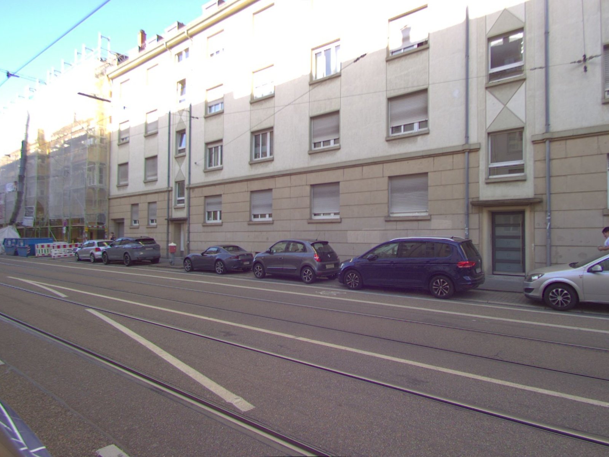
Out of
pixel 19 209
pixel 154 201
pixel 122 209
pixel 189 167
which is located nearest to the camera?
pixel 189 167

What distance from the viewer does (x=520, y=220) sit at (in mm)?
13056

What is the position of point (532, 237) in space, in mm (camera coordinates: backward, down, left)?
(-12387, 297, -7478)

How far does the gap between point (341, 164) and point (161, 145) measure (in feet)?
50.6

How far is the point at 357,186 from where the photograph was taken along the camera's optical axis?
16.5 meters

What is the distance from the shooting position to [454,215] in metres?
13.9

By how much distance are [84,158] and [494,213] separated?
29.8 metres

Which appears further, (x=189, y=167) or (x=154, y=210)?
(x=154, y=210)

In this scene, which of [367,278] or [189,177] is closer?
[367,278]

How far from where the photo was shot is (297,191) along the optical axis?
1870 centimetres

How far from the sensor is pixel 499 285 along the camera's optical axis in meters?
11.9

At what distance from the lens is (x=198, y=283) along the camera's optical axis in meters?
12.8

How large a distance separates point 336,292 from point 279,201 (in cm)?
915

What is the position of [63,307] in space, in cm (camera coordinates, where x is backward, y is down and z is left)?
(-810, 163, 509)

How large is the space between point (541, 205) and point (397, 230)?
506 centimetres

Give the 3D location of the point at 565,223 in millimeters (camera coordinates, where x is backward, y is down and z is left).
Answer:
(-11798, -144, -8162)

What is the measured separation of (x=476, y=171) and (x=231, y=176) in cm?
1331

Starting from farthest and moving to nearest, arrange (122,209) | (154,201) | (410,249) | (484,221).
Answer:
(122,209), (154,201), (484,221), (410,249)

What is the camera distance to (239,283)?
13.5 metres

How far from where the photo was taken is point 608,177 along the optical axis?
1117 cm

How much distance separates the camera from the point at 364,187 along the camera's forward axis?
53.5ft

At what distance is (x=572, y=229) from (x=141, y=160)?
26.8m
